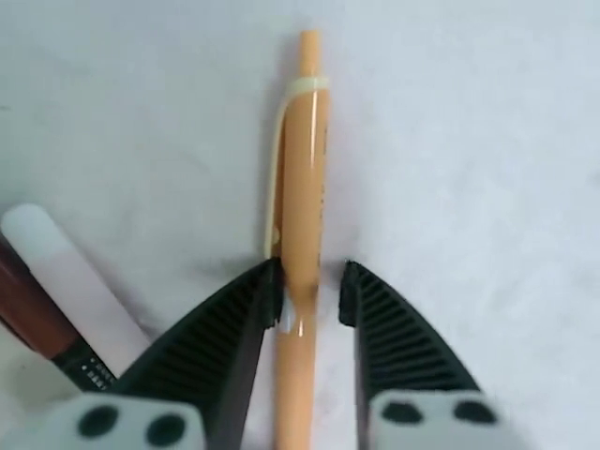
range the point at 537,264 to the point at 136,404 (millimetres):
128
depth order the point at 136,404 vs the point at 457,64 - farther:
point at 457,64
viewer distance to the point at 532,164 (millimetres):
134
range to the point at 537,264 (millimetres):
142
the point at 499,138 z distance from camera (millimetres):
131
the point at 242,163 z distance from camera (millimetres):
128
3D dist the point at 242,163 to the point at 286,139 (millimetres):
15
the point at 532,164 distance from the point at 499,138 (millimetres):
14
